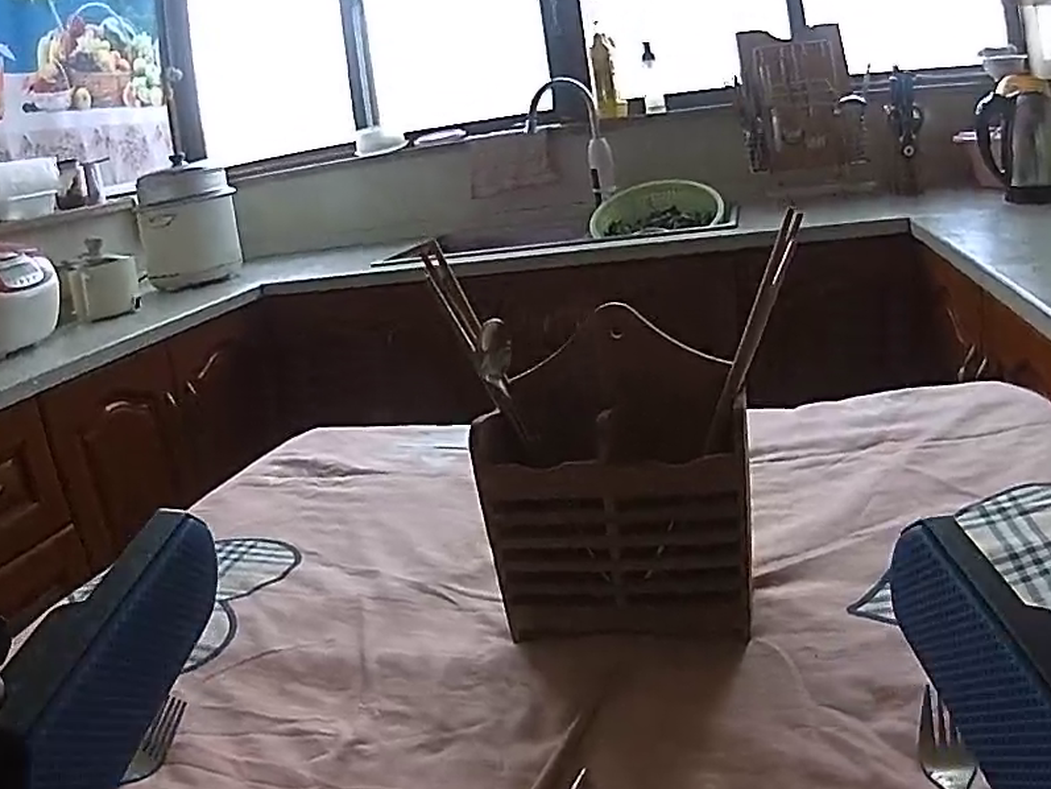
For my lab report, what is the width of the slatted wooden utensil holder, in centimeters? Return JSON. Answer: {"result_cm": 13.6}
closer one? the metal fork at (944, 760) / the slatted wooden utensil holder
Return JSON. Answer: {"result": "metal fork"}
